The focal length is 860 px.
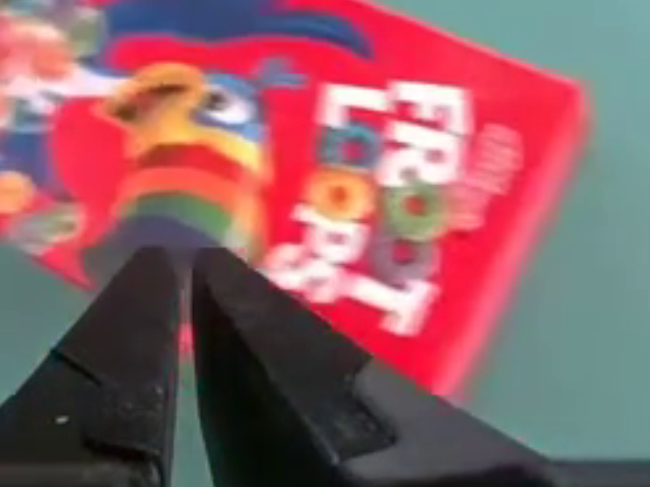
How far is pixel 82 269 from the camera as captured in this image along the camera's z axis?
0.160 metres

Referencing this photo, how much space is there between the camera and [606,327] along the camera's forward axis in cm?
18.8

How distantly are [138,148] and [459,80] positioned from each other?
6.0cm

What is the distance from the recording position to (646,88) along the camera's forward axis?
0.194 meters

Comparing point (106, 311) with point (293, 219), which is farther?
point (293, 219)

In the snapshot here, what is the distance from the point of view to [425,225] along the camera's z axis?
6.24 inches

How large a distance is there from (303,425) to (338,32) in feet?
0.360

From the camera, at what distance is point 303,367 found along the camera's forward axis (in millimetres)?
76

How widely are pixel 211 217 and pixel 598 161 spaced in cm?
8.3

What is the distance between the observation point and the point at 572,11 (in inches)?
7.75

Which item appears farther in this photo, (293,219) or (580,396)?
(580,396)

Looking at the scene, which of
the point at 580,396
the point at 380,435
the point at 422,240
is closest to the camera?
the point at 380,435

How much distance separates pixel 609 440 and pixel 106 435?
0.467ft

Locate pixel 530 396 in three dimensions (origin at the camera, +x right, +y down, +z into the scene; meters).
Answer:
(0.038, 0.029, 0.187)

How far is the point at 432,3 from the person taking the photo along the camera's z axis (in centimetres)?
19.9

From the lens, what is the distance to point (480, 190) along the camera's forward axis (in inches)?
6.26

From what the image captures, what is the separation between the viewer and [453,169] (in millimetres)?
159

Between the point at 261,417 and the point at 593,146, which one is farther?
the point at 593,146

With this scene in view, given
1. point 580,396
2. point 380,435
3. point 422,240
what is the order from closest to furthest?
point 380,435 < point 422,240 < point 580,396

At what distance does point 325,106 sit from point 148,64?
35mm

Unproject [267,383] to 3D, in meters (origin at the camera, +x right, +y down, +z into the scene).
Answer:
(-0.005, 0.011, 0.073)

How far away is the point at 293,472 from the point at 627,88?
0.149 metres

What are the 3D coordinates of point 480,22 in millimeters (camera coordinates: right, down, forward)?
(33, -49, 198)
